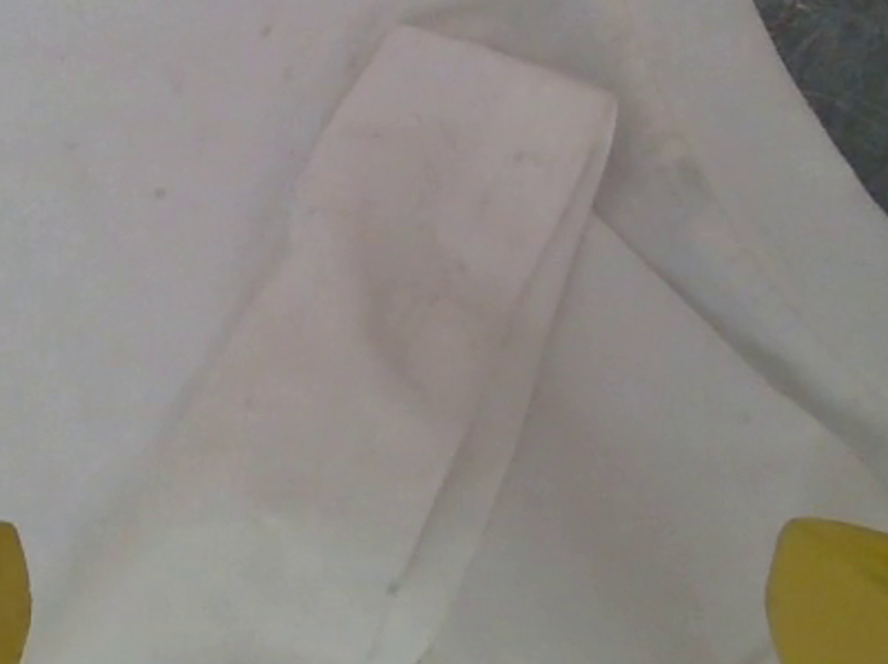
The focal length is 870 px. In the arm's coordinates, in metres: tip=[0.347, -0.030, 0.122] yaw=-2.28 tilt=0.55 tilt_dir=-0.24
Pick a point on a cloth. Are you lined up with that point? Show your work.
Cloth: at (34, 21)
Where the gripper would land: (522, 406)
Gap right in the picture ≈ -0.128 m
Gap up in the picture ≈ 0.097 m
Picture right, in the arm's axes = (cos(yaw), sin(yaw)) = (cos(-2.28), sin(-2.28)) = (-0.651, -0.759)
Picture up, in the arm's axes = (-sin(yaw), cos(yaw)) = (0.759, -0.651)
Move = gap right × picture right + gap up × picture up = -0.128 × (-0.651, -0.759) + 0.097 × (0.759, -0.651) = (0.157, 0.034) m
Goal = tip + move = (0.347, -0.030) + (0.157, 0.034) = (0.504, 0.004) m
Distance to move = √(0.157² + 0.034²) = 0.161 m
Lined up (within 0.02 m)? 0.161 ≥ 0.02, so no
